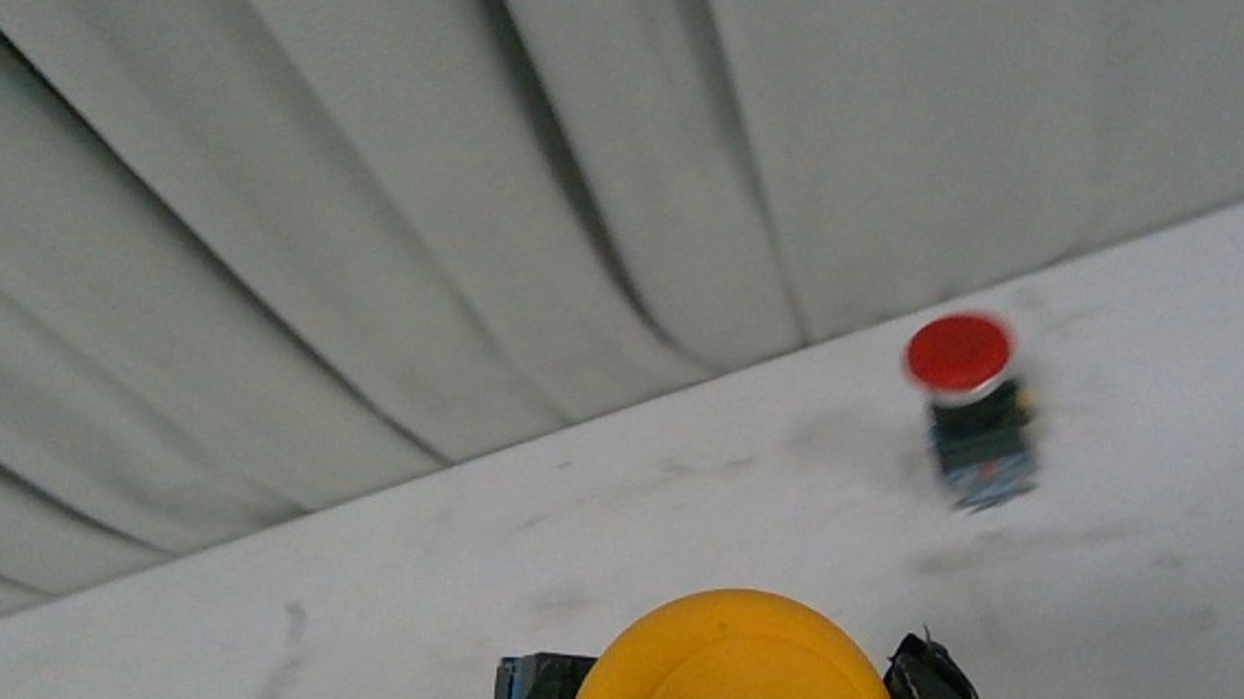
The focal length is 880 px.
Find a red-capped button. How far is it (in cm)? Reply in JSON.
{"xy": [957, 354], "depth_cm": 31.6}
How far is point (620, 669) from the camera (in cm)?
8.6
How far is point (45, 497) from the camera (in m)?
0.546
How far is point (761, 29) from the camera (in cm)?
31.6
